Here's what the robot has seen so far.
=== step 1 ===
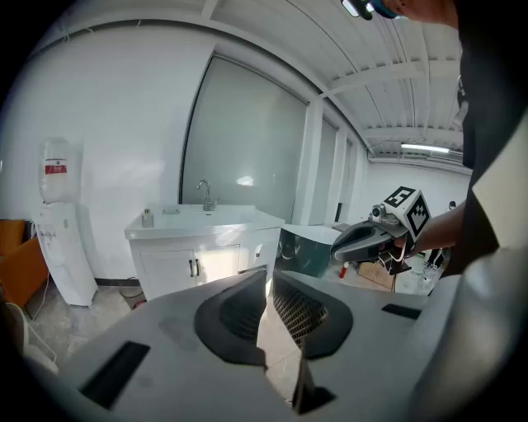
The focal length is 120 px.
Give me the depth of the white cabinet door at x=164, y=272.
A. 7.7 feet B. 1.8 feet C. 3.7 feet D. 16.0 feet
B
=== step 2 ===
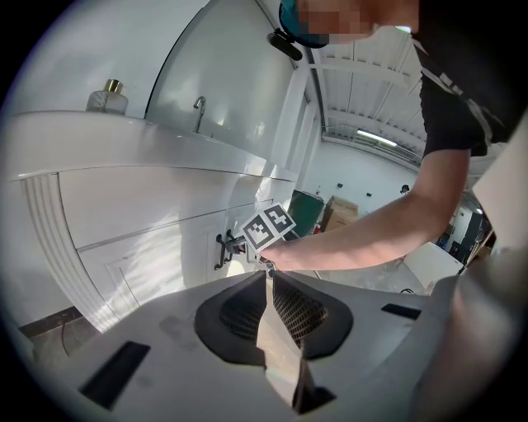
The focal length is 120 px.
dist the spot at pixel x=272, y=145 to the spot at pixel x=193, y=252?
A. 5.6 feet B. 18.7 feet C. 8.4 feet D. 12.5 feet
A
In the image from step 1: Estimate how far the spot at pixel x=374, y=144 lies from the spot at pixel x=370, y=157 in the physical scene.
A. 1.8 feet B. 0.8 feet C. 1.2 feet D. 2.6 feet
A
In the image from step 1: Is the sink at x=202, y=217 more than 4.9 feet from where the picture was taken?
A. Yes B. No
B
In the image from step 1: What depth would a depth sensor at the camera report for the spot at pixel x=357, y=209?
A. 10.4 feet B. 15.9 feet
A
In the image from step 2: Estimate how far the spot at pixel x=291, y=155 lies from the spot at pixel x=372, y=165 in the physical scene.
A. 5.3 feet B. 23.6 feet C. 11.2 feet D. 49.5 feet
C
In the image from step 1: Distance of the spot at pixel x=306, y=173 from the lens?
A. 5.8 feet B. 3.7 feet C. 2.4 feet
A
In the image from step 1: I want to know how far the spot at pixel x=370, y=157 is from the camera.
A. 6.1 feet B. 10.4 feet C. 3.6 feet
B
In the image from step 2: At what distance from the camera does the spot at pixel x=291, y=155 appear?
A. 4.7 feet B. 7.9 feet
B
